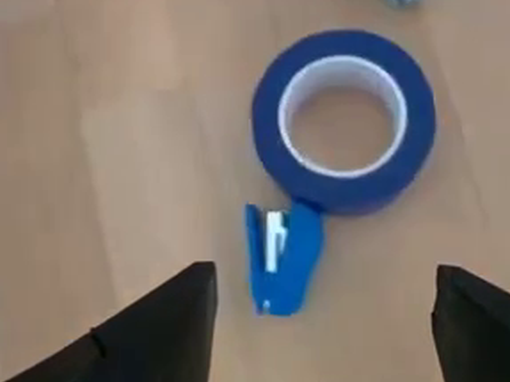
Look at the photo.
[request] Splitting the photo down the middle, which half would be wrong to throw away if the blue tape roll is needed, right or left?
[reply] right
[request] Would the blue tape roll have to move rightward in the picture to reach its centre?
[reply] no
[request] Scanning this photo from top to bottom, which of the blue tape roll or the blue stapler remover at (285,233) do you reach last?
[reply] the blue stapler remover
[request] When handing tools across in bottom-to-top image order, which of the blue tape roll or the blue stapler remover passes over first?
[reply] the blue stapler remover
